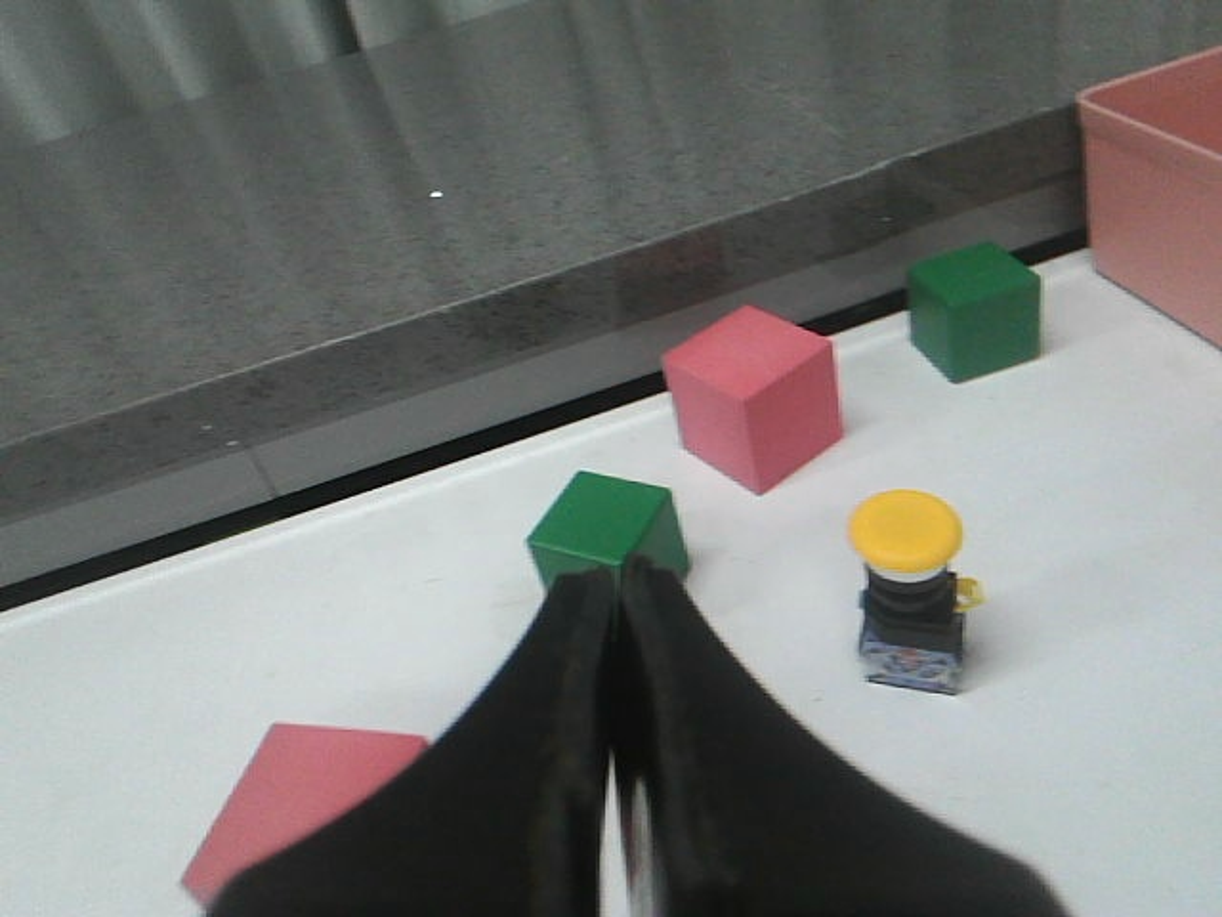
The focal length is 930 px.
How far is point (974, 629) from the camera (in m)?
0.380
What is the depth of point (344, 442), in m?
0.527
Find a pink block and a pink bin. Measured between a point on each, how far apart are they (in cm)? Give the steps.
Pink block: pixel (749, 381), depth ≈ 44.3 cm
Pink bin: pixel (1135, 161), depth ≈ 47.5 cm
Offset in the image plane ≈ 22.7 cm
Depth offset = 47.5 - 44.3 = 3.2 cm
Distance = √(offset in the image plane² + depth offset²) = √(22.7² + 3.2²) = 22.9 cm
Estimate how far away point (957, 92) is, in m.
0.559
